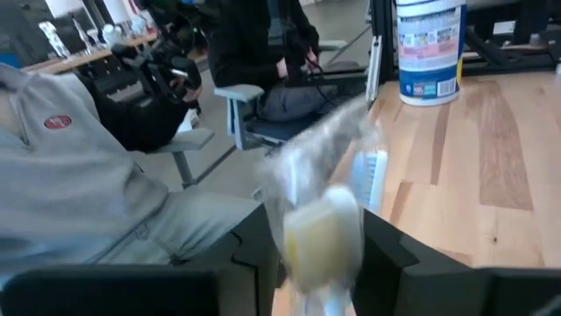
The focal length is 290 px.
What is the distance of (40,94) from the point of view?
65.1cm

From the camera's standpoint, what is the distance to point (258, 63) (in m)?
1.213

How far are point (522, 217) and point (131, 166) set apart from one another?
800 mm

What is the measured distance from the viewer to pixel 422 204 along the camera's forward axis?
335mm

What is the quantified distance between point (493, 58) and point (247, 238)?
695 mm

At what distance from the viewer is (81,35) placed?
8.109 ft

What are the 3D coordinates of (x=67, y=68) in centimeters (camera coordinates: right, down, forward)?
(-167.7, -70.7, 221.0)

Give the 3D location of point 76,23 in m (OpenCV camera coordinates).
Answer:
(-1.764, -1.172, 2.436)

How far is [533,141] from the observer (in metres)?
0.380

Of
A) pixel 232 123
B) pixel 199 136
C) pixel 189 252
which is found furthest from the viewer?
pixel 232 123

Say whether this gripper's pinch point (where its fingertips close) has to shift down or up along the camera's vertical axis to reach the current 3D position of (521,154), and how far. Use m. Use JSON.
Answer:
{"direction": "up", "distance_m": 0.024}

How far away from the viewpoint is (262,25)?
1.145 metres

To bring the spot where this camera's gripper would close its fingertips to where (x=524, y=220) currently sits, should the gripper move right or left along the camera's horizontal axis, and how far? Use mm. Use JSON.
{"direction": "right", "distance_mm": 235}

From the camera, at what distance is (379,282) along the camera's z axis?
0.068 metres

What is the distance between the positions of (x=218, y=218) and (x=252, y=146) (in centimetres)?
78.2

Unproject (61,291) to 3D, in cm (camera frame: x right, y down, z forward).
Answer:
(-2.7, 1.6, 3.5)

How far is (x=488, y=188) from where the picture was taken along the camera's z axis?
331 millimetres

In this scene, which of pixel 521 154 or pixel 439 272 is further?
pixel 521 154

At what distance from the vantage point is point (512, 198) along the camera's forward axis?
31.1 cm

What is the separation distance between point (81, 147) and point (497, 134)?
0.827 meters

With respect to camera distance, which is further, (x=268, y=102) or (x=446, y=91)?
(x=268, y=102)

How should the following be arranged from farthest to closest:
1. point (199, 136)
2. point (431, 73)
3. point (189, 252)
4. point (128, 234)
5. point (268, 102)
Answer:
point (268, 102) → point (199, 136) → point (189, 252) → point (128, 234) → point (431, 73)

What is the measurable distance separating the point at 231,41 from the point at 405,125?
0.888 meters

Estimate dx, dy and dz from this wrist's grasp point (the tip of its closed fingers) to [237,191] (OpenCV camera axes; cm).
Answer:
(-30.3, 20.0, 179.6)

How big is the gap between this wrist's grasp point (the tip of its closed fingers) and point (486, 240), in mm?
261

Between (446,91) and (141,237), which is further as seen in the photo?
(141,237)

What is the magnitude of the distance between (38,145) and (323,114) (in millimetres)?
1037
